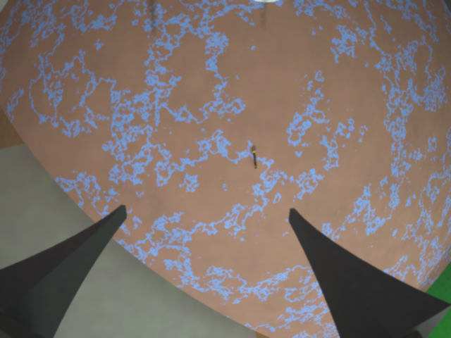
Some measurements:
Looking at this wrist-camera photo, should the end effector go up or down to be pointed right at the bolt at column 254, row 158? Return JSON.
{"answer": "up"}

Pixel column 83, row 165: offset from the fingertips, in the hand frame? (in cm) Round it. Return JSON. Use signs: + is right and down and forward.
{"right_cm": -17, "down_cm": -1, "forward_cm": 11}

Required end-effector translation to pixel column 54, row 2? (in cm) Round it. Return JSON. Positive means right and down and forward.
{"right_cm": -23, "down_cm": -25, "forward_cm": 11}

Please give the horizontal and the vertical move that line up the jaws with pixel column 406, row 123. (in cm) Round it. Return JSON. Positive means right and down.
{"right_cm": 30, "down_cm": -7}

How far to the side of the end effector does the bolt at column 254, row 158 lie? (in cm) Round it. Return JSON. Count right as positive.
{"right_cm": 5}

Tool tip moves 5.2 cm along its heading. Still short of the bolt at column 254, row 158 afterwards? Return JSON.
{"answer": true}

distance from camera to pixel column 406, row 123? (in cm) Round it. Return JSON.
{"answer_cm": 26}

